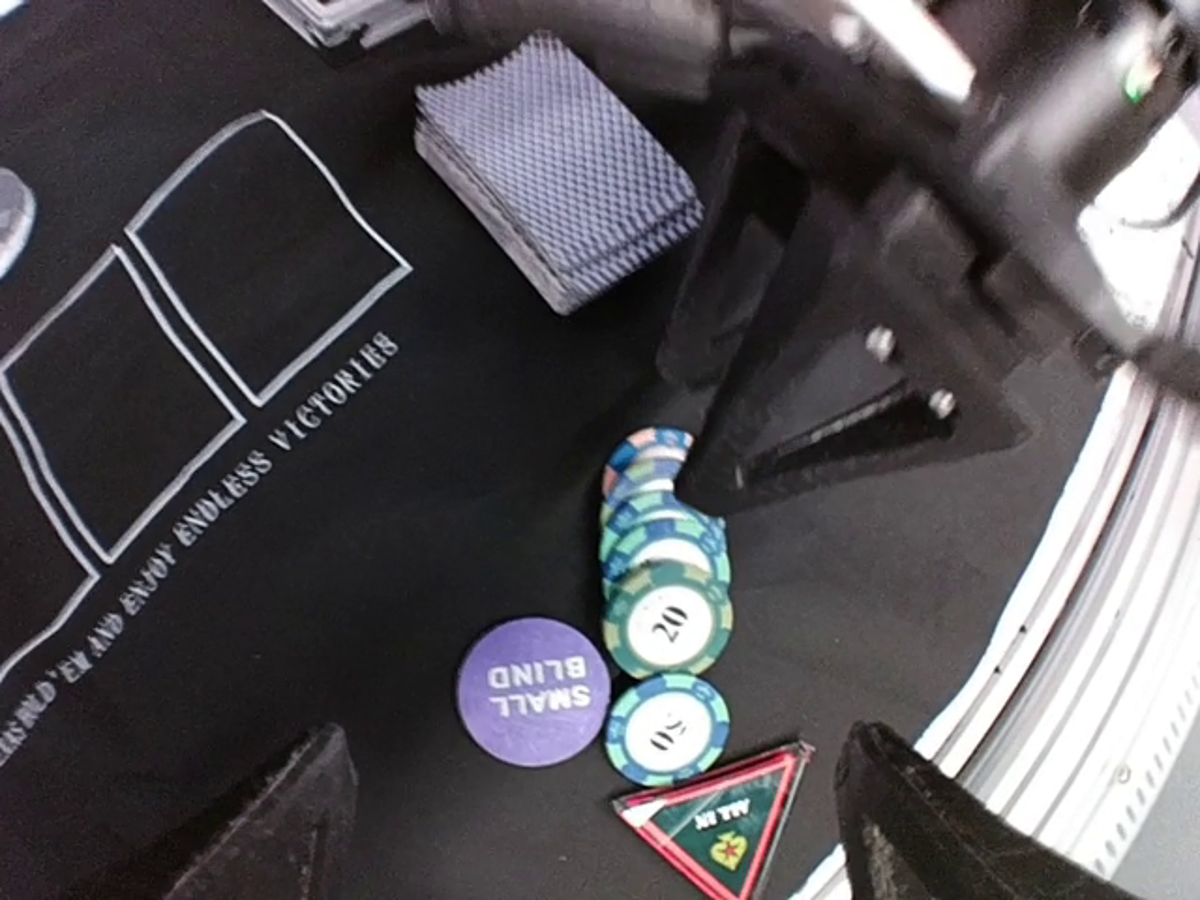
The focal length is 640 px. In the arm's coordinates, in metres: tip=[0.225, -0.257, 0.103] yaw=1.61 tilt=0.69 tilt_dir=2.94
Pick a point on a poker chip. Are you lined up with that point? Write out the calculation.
Poker chip: at (668, 722)
Going straight down, the gripper lands at: (538, 680)
Gap right in the image ~ 0.040 m
Gap up in the image ~ -0.015 m
Image right, in the arm's axes = (cos(yaw), sin(yaw)) = (cos(1.61), sin(1.61)) = (-0.039, 0.999)
Image up, in the arm's axes = (-sin(yaw), cos(yaw)) = (-0.999, -0.039)
Move = gap right * image right + gap up * image up = 0.040 * (-0.039, 0.999) + (-0.015) * (-0.999, -0.039) = (0.013, 0.041) m
New position = tip + move = (0.225, -0.257) + (0.013, 0.041) = (0.238, -0.216) m
Length of the move = sqrt(0.013**2 + 0.041**2) = 0.043 m
Lined up (within 0.02 m)? 0.043 >= 0.02, so no
